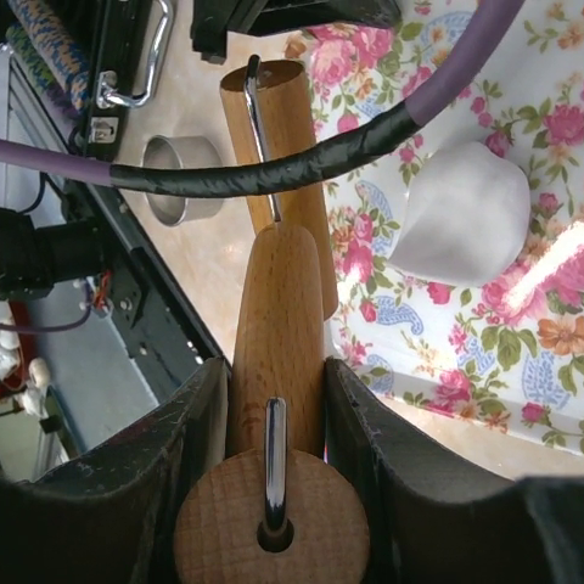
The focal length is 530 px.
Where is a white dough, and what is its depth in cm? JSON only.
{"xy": [467, 207], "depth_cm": 23.5}
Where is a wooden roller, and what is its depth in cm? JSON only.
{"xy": [285, 102], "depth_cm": 16.0}
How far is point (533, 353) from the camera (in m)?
0.250
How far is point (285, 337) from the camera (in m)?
0.131
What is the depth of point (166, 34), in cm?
41.2
